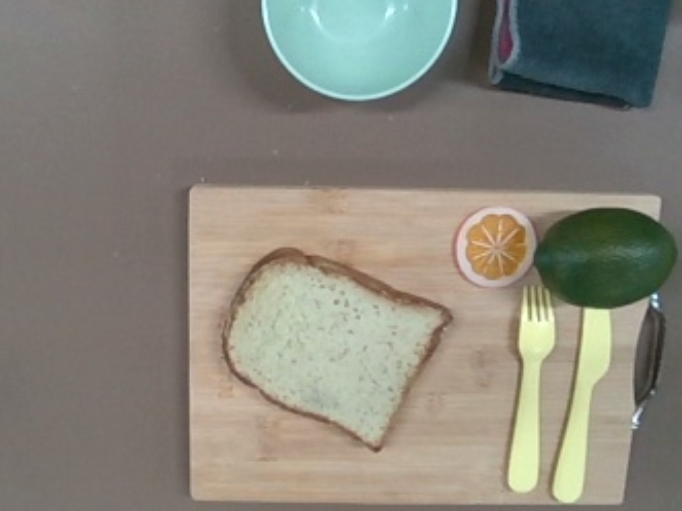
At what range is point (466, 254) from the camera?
1.869 ft

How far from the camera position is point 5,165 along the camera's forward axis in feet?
1.779

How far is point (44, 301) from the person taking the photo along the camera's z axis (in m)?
0.566

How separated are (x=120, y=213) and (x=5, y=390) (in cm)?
16.4

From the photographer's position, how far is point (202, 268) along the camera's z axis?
21.99 inches

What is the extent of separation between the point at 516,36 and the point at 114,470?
425 millimetres

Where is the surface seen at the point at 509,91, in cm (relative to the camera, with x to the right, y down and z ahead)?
(11.5, -11.3, 56.5)

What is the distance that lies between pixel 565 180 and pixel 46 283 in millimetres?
380

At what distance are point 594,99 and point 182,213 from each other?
0.975ft

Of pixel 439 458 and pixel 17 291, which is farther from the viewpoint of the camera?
pixel 439 458

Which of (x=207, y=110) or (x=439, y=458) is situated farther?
(x=439, y=458)

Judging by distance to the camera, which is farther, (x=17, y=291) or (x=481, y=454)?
(x=481, y=454)

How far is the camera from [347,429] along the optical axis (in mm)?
582

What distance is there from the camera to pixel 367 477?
60.6 cm

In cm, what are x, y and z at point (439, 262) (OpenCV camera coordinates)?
(6.8, 0.5, 57.3)

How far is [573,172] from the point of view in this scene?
58.2 cm

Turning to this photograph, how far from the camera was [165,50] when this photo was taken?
0.536 meters

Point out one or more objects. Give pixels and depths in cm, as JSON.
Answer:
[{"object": "board", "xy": [250, 454], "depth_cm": 59.4}]
